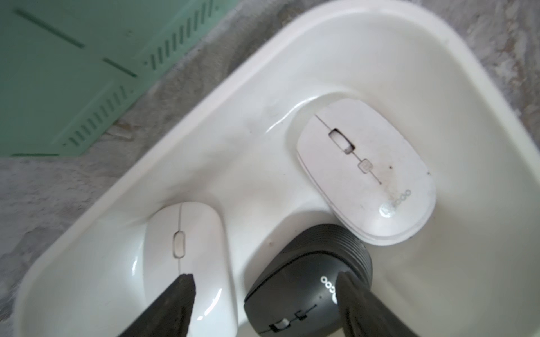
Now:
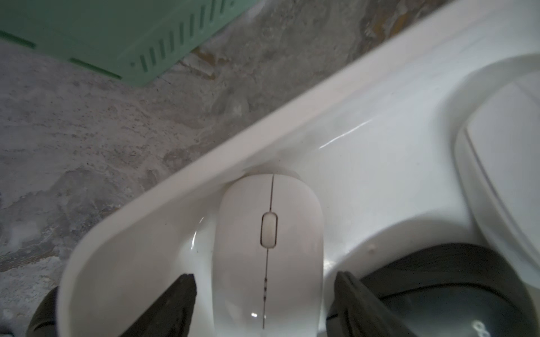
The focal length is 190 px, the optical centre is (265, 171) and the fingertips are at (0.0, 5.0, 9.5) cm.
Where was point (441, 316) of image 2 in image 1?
[303, 278]
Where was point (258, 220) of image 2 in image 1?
[171, 240]
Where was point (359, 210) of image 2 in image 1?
[254, 215]
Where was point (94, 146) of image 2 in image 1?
[47, 207]
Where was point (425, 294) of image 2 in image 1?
[293, 265]
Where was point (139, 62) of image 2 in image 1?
[70, 141]
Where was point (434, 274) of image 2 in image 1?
[301, 250]
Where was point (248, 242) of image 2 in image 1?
[165, 258]
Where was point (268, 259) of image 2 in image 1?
[180, 266]
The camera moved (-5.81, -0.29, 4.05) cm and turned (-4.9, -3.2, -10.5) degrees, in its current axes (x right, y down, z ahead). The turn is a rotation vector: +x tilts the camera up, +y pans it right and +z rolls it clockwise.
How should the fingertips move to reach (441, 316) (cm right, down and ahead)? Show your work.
In image 1: (303, 278)
Lens distortion: small
With the camera's turn undone = (303, 278) rotated by (4.9, 3.2, 10.5) degrees = (294, 264)
Parallax in x = 294 - 441 = -147 px
Pixels from centre = 294 - 265 = 29 px
Depth = (focal length · move right - pixels from centre · move ahead) / parallax = (190 · (-5.81) - 29 · 4.05) / (-147) = (-1103.9 - 117.45) / (-147) = -1221.35 / (-147) = 8.3 cm
Right of the camera ≈ 7.8 cm
Down from the camera ≈ 5.9 cm
From the fingertips = (right, down, depth) - fingertips = (7.8, 5.9, 8.3) - (0.0, 5.0, 9.5) = (7.8, 0.9, -1.2) cm
Would closing now pinch that exact spot? no
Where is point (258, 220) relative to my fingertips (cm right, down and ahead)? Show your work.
In image 1: (171, 240)
Lens distortion: small
With the camera's turn undone = (171, 240) rotated by (4.9, 3.2, 10.5) degrees = (177, 204)
Parallax in x = 177 - 258 = -81 px
Pixels from centre = 177 - 265 = -88 px
Depth = (focal length · move right - pixels from centre · move ahead) / parallax = (190 · (-5.81) - (-88) · 4.05) / (-81) = (-1103.9 - (-356.4)) / (-81) = -747.5 / (-81) = 9.2 cm
Right of the camera ≈ -0.3 cm
Down from the camera ≈ 2.2 cm
From the fingertips = (right, down, depth) - fingertips = (-0.3, 2.2, 9.2) - (0.0, 5.0, 9.5) = (-0.3, -2.8, -0.3) cm
Would closing now pinch that exact spot? no
